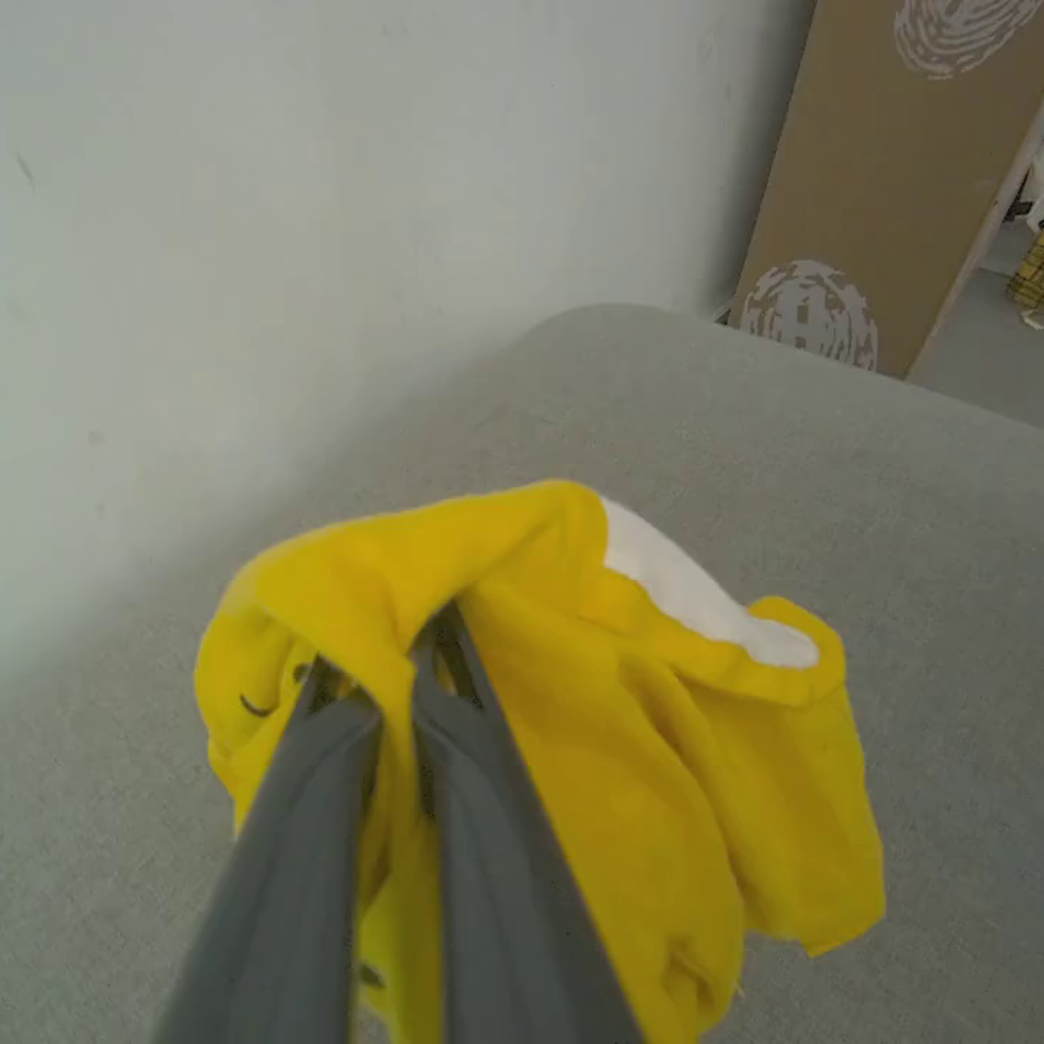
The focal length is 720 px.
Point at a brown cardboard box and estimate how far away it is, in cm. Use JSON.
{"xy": [928, 74], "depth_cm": 68.2}
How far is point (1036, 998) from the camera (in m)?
0.240
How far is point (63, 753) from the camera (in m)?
0.351
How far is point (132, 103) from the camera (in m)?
0.364
